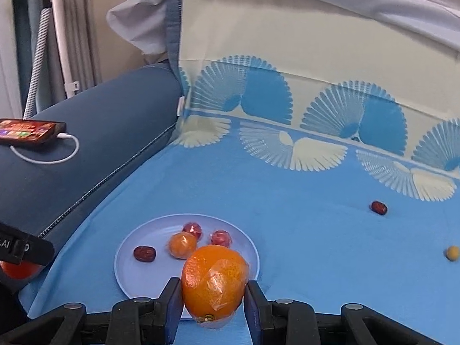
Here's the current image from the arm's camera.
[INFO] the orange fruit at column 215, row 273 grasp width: 2.8 cm
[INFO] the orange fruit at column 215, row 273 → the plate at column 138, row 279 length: 31.5 cm
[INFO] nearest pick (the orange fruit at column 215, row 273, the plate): the orange fruit
